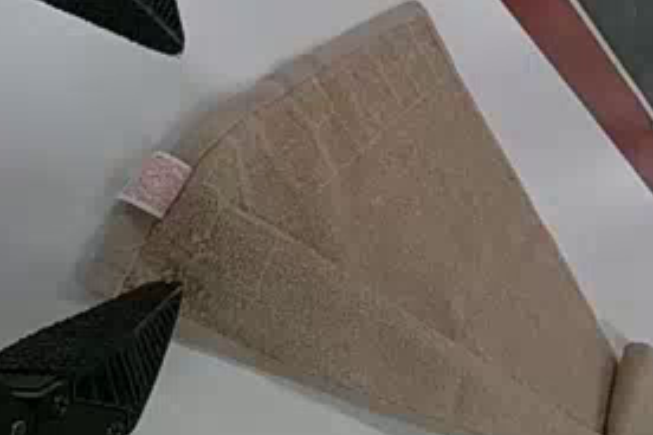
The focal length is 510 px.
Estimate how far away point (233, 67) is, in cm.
29.0
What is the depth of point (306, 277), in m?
0.28
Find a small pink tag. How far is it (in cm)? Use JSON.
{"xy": [154, 190], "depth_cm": 23.8}
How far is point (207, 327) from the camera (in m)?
0.24
